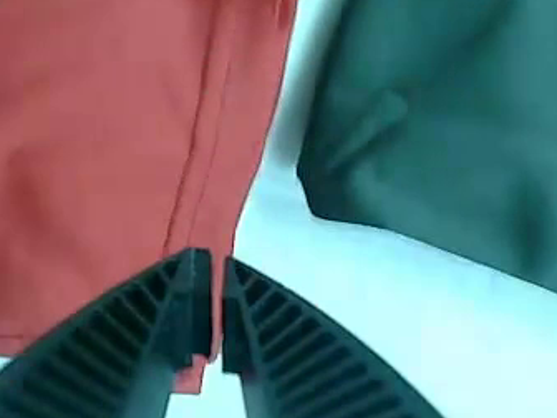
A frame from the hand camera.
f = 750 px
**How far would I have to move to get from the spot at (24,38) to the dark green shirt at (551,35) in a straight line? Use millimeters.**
143 mm

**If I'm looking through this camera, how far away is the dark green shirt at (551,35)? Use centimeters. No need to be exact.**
20 cm

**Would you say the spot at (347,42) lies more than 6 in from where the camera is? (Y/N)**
Y

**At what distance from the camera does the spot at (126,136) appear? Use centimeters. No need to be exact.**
21 cm

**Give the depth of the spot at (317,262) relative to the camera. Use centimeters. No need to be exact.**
23 cm

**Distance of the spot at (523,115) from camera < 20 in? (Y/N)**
Y

